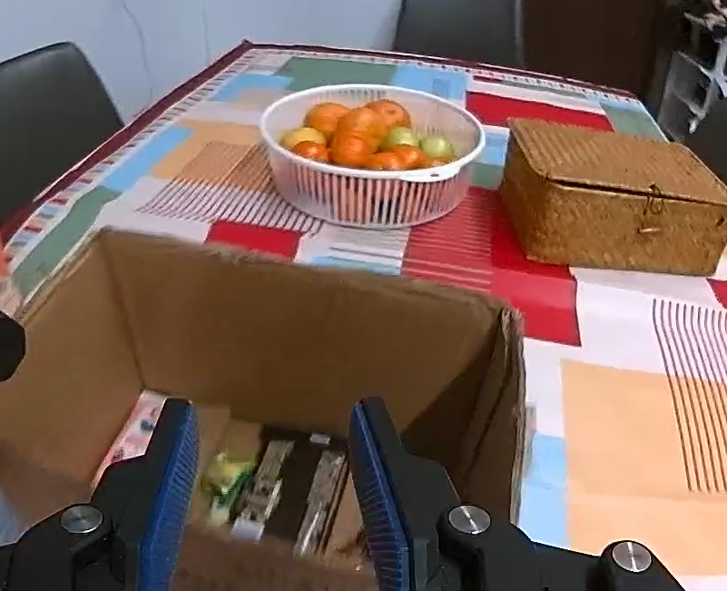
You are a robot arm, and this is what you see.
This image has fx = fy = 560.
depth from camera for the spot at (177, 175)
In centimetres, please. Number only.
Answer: 64.5
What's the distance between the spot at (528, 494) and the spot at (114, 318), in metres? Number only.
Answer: 0.293
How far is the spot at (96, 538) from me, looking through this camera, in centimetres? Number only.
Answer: 7.2
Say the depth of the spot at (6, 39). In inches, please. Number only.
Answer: 37.9
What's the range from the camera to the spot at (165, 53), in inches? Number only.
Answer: 64.8
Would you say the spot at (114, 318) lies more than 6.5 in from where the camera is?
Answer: Yep.
